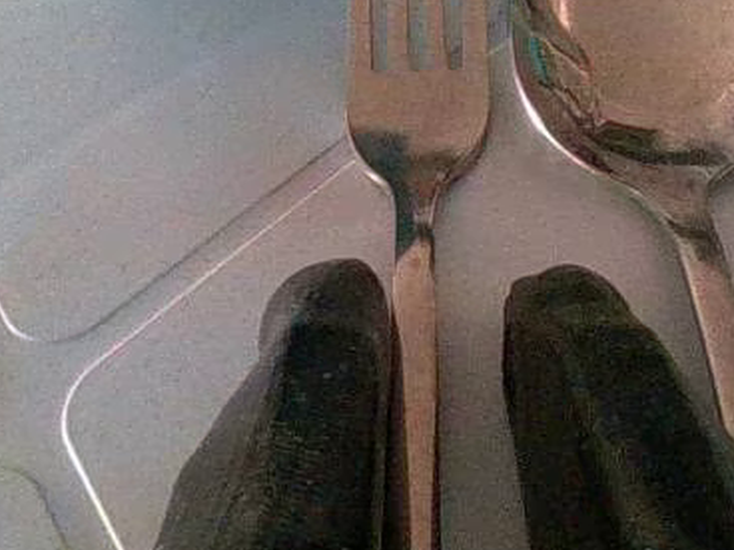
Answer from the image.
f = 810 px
[request] Distance of the fork @ 417,110 from the lens? Give it in mm.
[reply] Estimated at 130 mm.
[request] depth from camera for the spoon @ 651,0
Give it in mm.
[reply] The camera is 120 mm from the spoon @ 651,0.
[request] How far off is point 651,162 from whoever took this picture? Give it in mm.
[reply] Estimated at 116 mm.
[request] Is point 721,106 more remote from the camera than point 300,483? Yes or no?
[reply] Yes.
[request] What distance is point 449,52 from the camera at? Give it in mm.
[reply] Approximately 138 mm.
[request] Depth of point 597,451 from the viewer? Give it in mm.
[reply] I'd estimate 69 mm.
[request] In the actual world, point 300,483 is how far from the spoon @ 651,0? Give it in mm.
[reply] Best guess: 93 mm.
